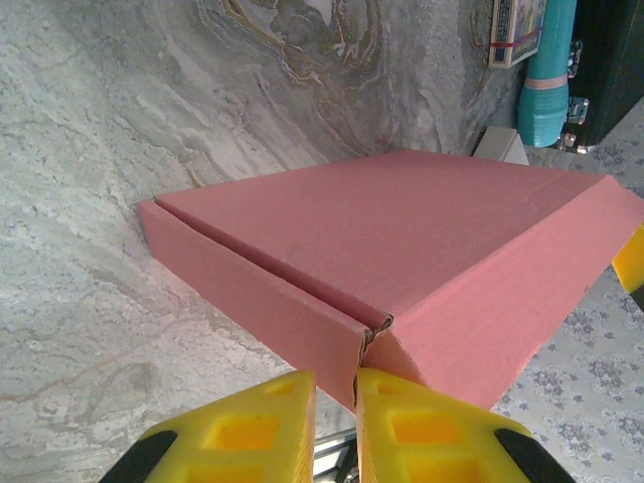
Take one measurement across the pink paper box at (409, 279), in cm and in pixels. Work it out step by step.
True span ≈ 17.1 cm
Edges: (182, 279), (595, 279)
Apparent span = 595 − 182 = 413 px
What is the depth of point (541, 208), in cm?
15.5
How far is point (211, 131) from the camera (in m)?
0.181
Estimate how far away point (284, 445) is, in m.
0.059
